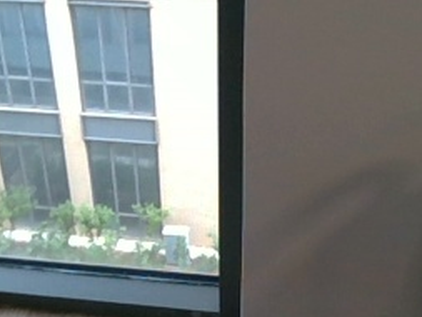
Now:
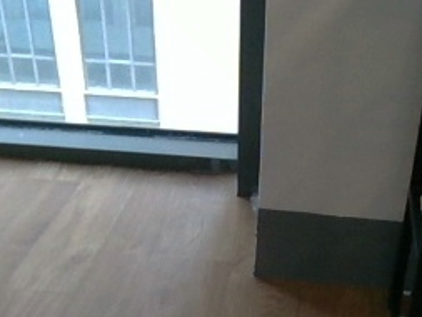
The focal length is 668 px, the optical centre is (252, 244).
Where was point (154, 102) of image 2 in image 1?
[152, 123]
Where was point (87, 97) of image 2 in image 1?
[85, 118]
